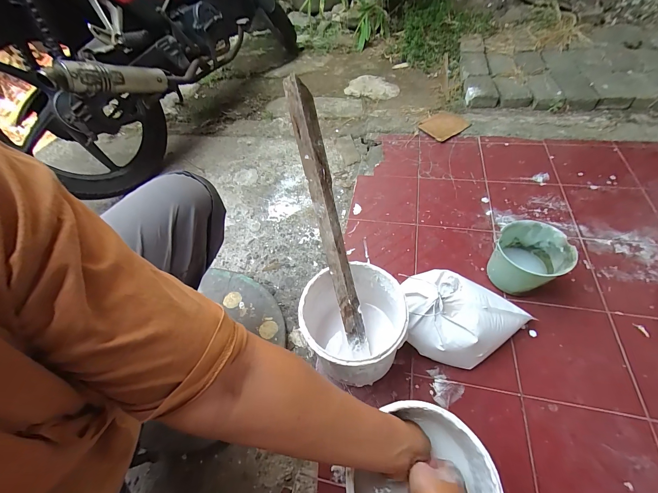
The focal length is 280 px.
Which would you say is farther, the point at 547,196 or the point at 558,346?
the point at 547,196

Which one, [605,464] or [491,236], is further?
[491,236]

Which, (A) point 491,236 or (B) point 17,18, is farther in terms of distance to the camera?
(B) point 17,18

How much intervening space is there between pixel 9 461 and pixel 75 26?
4.221 ft

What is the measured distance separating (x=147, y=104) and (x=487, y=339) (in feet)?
4.508

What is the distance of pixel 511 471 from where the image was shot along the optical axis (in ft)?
1.581

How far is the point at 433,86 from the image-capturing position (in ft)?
4.392

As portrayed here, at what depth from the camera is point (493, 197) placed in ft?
2.786

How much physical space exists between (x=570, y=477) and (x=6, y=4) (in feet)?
6.380

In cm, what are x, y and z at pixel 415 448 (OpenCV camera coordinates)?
(11.4, 26.5, 36.8)

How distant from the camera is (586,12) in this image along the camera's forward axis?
1.528 meters

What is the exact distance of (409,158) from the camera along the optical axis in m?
0.996

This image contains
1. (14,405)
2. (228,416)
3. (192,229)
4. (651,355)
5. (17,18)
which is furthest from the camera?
(17,18)

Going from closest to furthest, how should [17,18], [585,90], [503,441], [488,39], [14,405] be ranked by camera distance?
1. [14,405]
2. [503,441]
3. [17,18]
4. [585,90]
5. [488,39]

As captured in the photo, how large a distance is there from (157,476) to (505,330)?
2.454ft

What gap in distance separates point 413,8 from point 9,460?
95.27 inches

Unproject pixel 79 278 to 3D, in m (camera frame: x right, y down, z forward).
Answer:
(-0.155, 0.020, 0.174)

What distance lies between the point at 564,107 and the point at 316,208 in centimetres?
121.5

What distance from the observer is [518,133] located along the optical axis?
102.8cm

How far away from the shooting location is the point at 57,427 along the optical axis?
0.637ft

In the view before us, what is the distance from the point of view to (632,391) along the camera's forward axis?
1.739 feet

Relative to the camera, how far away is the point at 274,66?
1.854 m

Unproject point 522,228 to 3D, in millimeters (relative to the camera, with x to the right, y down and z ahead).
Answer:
(442, -43, 641)
